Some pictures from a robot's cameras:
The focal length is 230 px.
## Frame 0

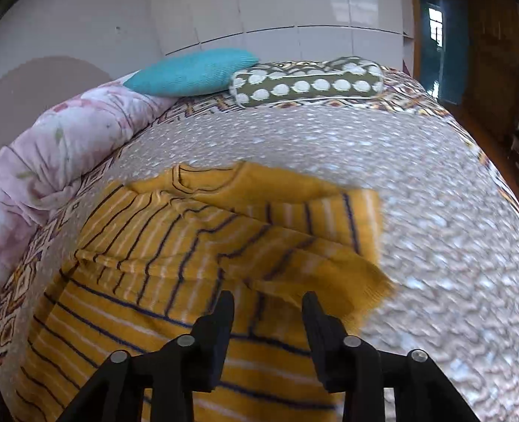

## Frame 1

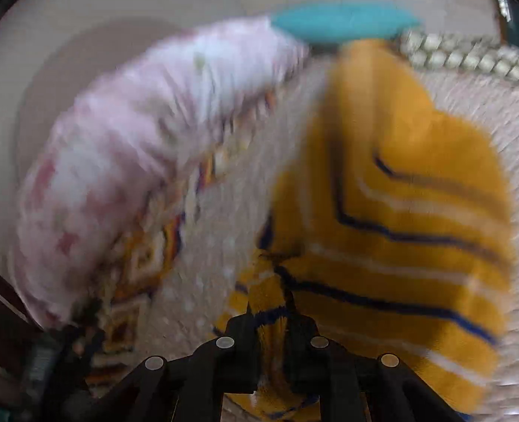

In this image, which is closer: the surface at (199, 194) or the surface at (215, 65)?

The surface at (199, 194) is closer.

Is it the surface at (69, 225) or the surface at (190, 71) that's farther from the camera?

Farther: the surface at (190, 71)

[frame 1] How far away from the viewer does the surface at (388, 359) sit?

It's roughly 5.8 cm from the lens.

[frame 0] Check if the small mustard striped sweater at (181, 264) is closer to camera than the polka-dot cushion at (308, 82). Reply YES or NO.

YES.

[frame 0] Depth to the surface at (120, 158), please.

Approximately 51.9 cm.

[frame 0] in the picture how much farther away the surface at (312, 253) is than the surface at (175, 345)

By about 12.4 cm.

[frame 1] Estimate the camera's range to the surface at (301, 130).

Depth: 35.8 cm.

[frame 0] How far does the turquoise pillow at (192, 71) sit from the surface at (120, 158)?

It comes to 32.5 cm.

